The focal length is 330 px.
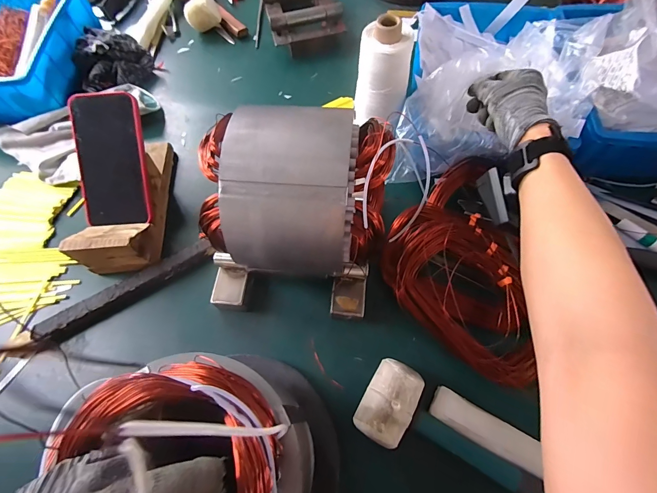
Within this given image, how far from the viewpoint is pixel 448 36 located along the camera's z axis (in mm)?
491

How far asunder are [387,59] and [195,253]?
0.328 meters

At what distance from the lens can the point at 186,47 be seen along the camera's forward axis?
0.640 meters

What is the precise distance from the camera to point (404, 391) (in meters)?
0.309

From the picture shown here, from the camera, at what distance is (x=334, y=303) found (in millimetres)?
374

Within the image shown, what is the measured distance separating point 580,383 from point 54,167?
2.128 feet

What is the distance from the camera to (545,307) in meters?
0.239

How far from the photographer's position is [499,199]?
0.350m

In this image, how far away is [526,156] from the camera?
309mm

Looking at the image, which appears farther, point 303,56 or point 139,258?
point 303,56

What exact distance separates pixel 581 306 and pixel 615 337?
24 millimetres

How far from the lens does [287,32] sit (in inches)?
23.55

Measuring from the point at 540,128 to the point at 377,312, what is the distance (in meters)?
0.249

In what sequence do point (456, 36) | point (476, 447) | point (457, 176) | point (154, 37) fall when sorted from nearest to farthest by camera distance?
point (476, 447)
point (457, 176)
point (456, 36)
point (154, 37)

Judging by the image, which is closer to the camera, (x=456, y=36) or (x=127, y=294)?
(x=127, y=294)

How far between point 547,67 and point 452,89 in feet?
0.510

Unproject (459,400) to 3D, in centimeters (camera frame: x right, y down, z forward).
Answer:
(13.0, 15.3, 32.9)

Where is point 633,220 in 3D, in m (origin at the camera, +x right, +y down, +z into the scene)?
(0.391, -0.033, 0.424)

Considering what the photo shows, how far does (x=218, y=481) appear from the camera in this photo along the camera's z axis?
148 millimetres

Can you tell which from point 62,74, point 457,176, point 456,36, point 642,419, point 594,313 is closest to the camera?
point 642,419

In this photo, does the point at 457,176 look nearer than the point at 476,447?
No

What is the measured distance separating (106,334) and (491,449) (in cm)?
42.9

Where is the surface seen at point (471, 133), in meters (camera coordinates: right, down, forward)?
(0.172, -0.135, 0.396)
